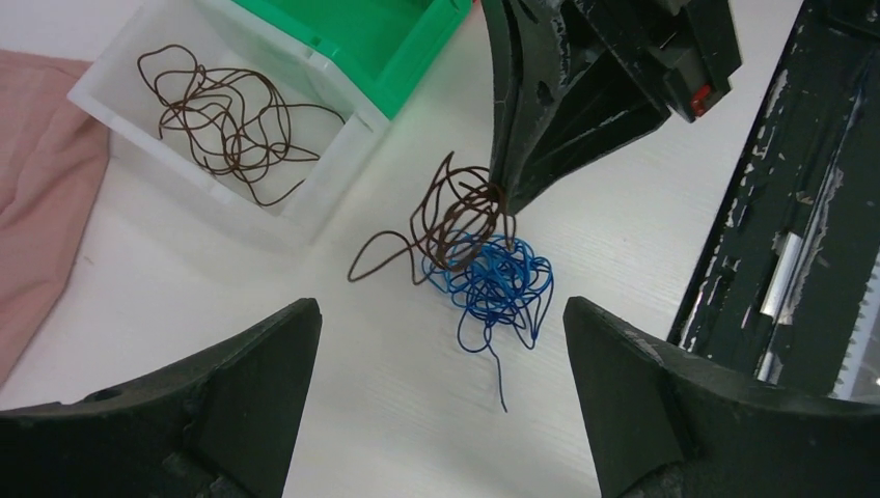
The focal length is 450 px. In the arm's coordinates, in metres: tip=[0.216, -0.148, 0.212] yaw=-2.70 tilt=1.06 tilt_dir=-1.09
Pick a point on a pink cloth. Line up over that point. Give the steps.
Pink cloth: pixel (53, 139)
Going straight down, the gripper lands at: (461, 320)
Error right in the picture ~ -0.305 m
Error up in the picture ~ 0.137 m
Picture right, in the arm's axes = (cos(yaw), sin(yaw)) = (cos(-2.70), sin(-2.70)) = (-0.904, -0.427)
Picture up, in the arm's axes = (-sin(yaw), cos(yaw)) = (0.427, -0.904)
Move = error right * picture right + error up * picture up = -0.305 * (-0.904, -0.427) + 0.137 * (0.427, -0.904) = (0.334, 0.006) m
New position = tip + move = (0.216, -0.148) + (0.334, 0.006) = (0.550, -0.142) m
Distance to move = sqrt(0.334**2 + 0.006**2) = 0.334 m
Already lined up (within 0.02 m)? 0.334 >= 0.02, so no
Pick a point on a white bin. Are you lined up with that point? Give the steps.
White bin: pixel (212, 26)
Going straight down, the gripper lands at: (461, 320)
Error right in the picture ~ -0.190 m
Error up in the picture ~ 0.228 m
Picture right, in the arm's axes = (cos(yaw), sin(yaw)) = (cos(-2.70), sin(-2.70)) = (-0.904, -0.427)
Picture up, in the arm's axes = (-sin(yaw), cos(yaw)) = (0.427, -0.904)
Move = error right * picture right + error up * picture up = -0.190 * (-0.904, -0.427) + 0.228 * (0.427, -0.904) = (0.269, -0.125) m
New position = tip + move = (0.216, -0.148) + (0.269, -0.125) = (0.485, -0.273) m
Distance to move = sqrt(0.269**2 + (-0.125)**2) = 0.297 m
Lined up (within 0.02 m)? 0.297 >= 0.02, so no
